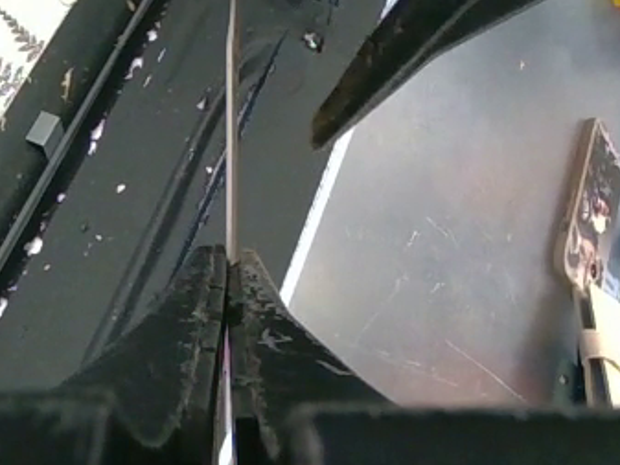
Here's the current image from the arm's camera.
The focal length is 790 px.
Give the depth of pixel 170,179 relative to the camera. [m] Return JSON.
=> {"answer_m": 0.319}
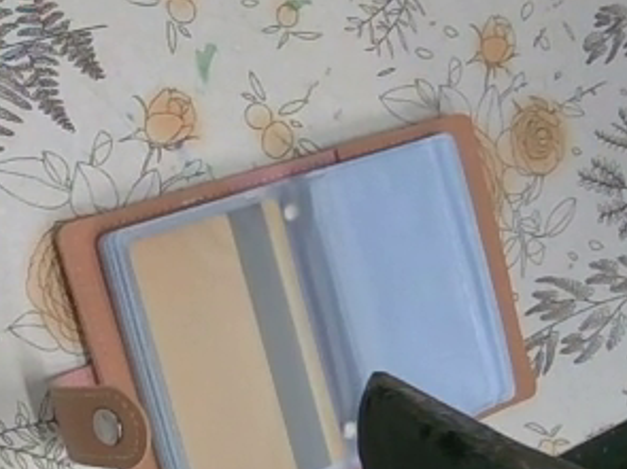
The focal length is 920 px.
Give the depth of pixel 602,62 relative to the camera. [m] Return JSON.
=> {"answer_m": 0.395}
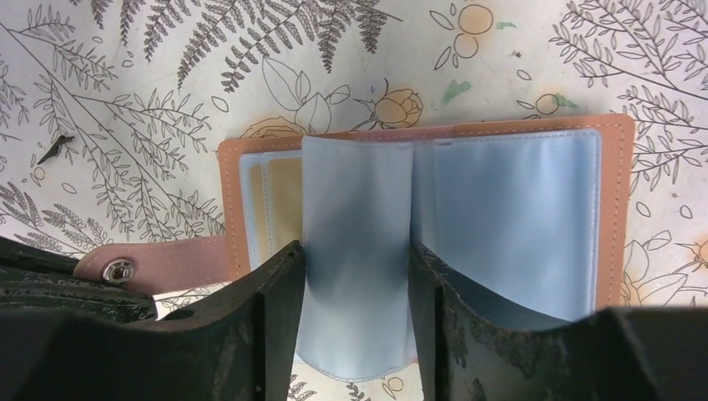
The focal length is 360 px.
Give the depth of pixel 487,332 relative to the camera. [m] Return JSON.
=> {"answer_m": 0.057}
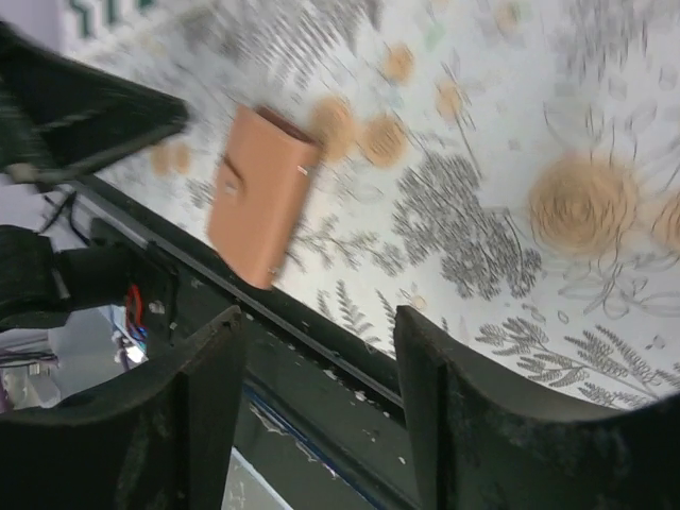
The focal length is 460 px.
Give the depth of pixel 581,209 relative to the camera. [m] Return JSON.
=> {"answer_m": 0.191}
